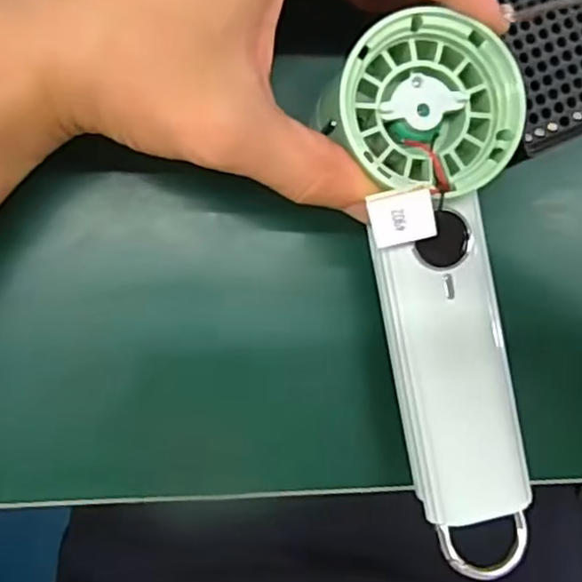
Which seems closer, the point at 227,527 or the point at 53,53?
the point at 53,53

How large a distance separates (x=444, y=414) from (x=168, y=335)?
107mm

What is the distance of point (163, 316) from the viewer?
26.2cm

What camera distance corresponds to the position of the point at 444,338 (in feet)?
0.775

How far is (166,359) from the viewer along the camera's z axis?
0.870 feet

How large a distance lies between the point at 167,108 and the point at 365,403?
15.4 cm

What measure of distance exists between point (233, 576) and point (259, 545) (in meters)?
0.025

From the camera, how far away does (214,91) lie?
0.623ft

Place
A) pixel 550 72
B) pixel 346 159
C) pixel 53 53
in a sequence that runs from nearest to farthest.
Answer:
pixel 53 53, pixel 346 159, pixel 550 72

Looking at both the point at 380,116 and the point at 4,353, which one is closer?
the point at 380,116

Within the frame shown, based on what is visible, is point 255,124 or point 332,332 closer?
point 255,124

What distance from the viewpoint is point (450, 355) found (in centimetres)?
23.7

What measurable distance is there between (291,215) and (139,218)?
61 mm

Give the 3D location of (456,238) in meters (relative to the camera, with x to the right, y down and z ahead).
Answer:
(0.057, -0.018, 0.237)

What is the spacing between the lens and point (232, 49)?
190mm

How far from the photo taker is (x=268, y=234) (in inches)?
10.80

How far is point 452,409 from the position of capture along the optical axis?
0.784 feet

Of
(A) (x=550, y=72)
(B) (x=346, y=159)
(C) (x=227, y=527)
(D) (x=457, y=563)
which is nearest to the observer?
(B) (x=346, y=159)

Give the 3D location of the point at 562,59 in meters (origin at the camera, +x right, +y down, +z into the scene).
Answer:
(0.111, -0.094, 0.276)

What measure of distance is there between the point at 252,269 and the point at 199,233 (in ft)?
0.086

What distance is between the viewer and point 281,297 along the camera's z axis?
0.279 m

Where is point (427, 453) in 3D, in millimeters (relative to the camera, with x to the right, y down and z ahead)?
(48, 57, 243)

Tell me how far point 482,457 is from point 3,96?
193 millimetres
